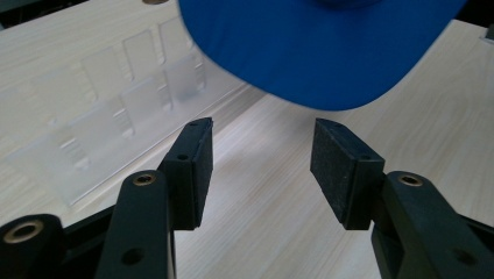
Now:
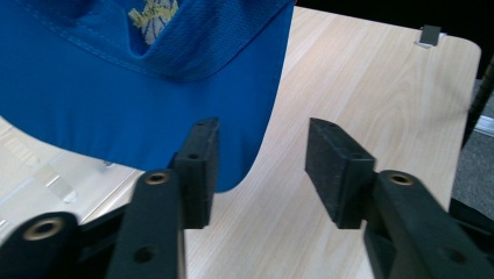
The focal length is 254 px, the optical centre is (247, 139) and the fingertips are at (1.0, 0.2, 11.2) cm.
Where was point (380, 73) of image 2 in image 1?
[444, 59]
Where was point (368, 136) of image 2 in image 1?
[432, 108]
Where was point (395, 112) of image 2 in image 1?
[459, 92]
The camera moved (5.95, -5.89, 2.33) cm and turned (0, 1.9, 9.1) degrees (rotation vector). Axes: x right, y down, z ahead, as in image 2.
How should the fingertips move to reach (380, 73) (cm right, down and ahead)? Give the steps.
In image 1: (444, 59)
Lens distortion: small
Corrected for the turn = (444, 59) rotated by (0, -1.9, -9.1) degrees = (416, 32)
Disparity in y = 32 - 73 = -41 px
Pixels from centre = 32 - 139 = -107 px
Depth = (focal length · move down - pixels from centre · move ahead) / disparity = (254 · (-5.89) - (-107) · 2.33) / (-41) = (-1496.06 - (-249.31)) / (-41) = -1246.75 / (-41) = 30.4 cm
Right of the camera ≈ 16.1 cm
Down from the camera ≈ -8.0 cm
From the fingertips = (right, down, depth) - fingertips = (16.1, -8.0, 30.4) - (1.0, 0.2, 11.2) = (15.1, -8.2, 19.2) cm
Between the fingers? no
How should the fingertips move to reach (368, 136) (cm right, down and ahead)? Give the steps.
In image 1: (432, 108)
Lens distortion: small
Corrected for the turn = (432, 108) rotated by (0, -1.9, -9.1) degrees = (412, 81)
Disparity in y = 81 - 136 = -55 px
Pixels from centre = 81 - 139 = -58 px
Depth = (focal length · move down - pixels from centre · move ahead) / disparity = (254 · (-5.89) - (-58) · 2.33) / (-55) = (-1496.06 - (-135.14)) / (-55) = -1360.92 / (-55) = 24.7 cm
Right of the camera = (x - centre x) · depth / focal length = (368 - 247) · 24.7 / 254 = 11.8 cm
Down from the camera = (y - centre y) · depth / focal length = (136 - 139) · 24.7 / 254 = -0.3 cm
From the fingertips = (right, down, depth) - fingertips = (11.8, -0.3, 24.7) - (1.0, 0.2, 11.2) = (10.8, -0.5, 13.5) cm
Between the fingers? no
